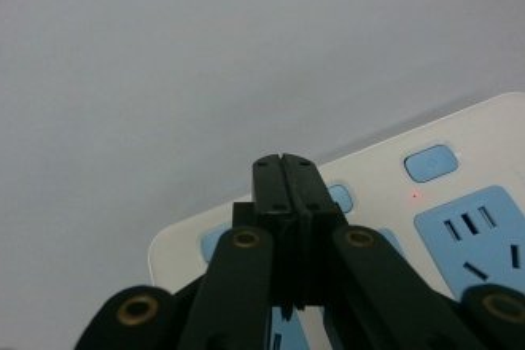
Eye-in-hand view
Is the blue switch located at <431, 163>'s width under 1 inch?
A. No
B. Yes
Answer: B
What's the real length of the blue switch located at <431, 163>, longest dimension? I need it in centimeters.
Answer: 1.9 centimeters.
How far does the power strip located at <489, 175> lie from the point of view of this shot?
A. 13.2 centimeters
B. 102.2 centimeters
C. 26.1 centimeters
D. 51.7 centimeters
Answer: A
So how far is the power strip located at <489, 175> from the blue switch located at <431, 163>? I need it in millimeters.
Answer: 21 millimeters.
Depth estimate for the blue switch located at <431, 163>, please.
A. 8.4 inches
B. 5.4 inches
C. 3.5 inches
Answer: B
